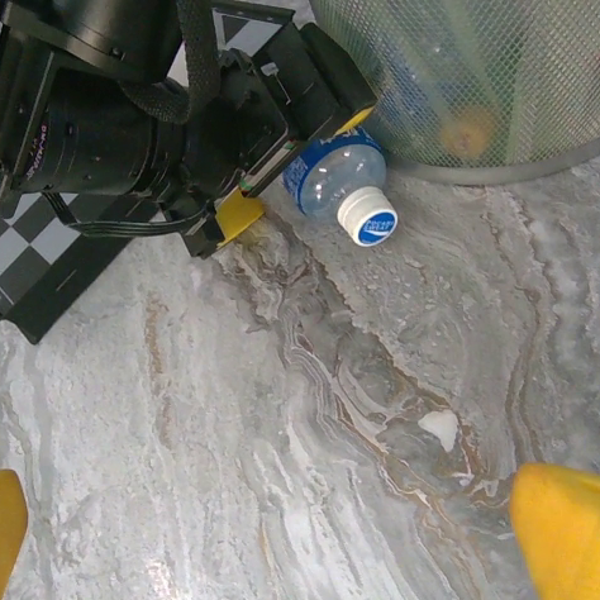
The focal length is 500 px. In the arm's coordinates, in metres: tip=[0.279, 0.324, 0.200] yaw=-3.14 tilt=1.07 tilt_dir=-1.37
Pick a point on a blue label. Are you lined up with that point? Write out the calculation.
Blue label: pixel (381, 224)
Spot straight below the gripper: (399, 574)
Error right in the picture ≈ 0.024 m (measured in the arm's xy plane; from this camera angle, the point appears left of the landing spot)
Error up in the picture ≈ 0.180 m
Picture right, in the arm's axes = (cos(yaw), sin(yaw)) = (cos(-3.14), sin(-3.14)) = (-1.000, -0.002)
Picture up, in the arm's axes = (-sin(yaw), cos(yaw)) = (0.002, -1.000)
Move = error right * picture right + error up * picture up = 0.024 * (-1.000, -0.002) + 0.180 * (0.002, -1.000) = (-0.024, -0.180) m
New position = tip + move = (0.279, 0.324) + (-0.024, -0.180) = (0.255, 0.144) m
Distance to move = sqrt((-0.024)^2 + (-0.180)^2) = 0.182 m
Lined up (within 0.02 m)? 0.182 >= 0.02, so no
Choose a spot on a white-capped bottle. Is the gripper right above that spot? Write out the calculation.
White-capped bottle: pixel (336, 180)
Spot straight below the gripper: (399, 574)
Error right in the picture ≈ 0.004 m
Error up in the picture ≈ 0.204 m
Picture right, in the arm's axes = (cos(yaw), sin(yaw)) = (cos(-3.14), sin(-3.14)) = (-1.000, -0.002)
Picture up, in the arm's axes = (-sin(yaw), cos(yaw)) = (0.002, -1.000)
Move = error right * picture right + error up * picture up = 0.004 * (-1.000, -0.002) + 0.204 * (0.002, -1.000) = (-0.004, -0.204) m
New position = tip + move = (0.279, 0.324) + (-0.004, -0.204) = (0.275, 0.120) m
Distance to move = sqrt((-0.004)^2 + (-0.204)^2) = 0.204 m
Lined up (within 0.02 m)? 0.204 >= 0.02, so no
